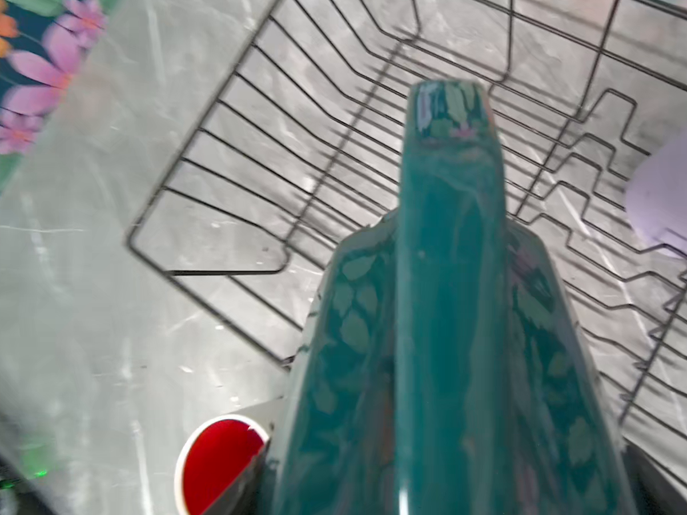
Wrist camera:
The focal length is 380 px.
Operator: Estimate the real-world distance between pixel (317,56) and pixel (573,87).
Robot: 28.6 centimeters
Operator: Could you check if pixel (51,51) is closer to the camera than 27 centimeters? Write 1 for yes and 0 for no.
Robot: 0
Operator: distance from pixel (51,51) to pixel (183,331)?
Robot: 44.9 centimeters
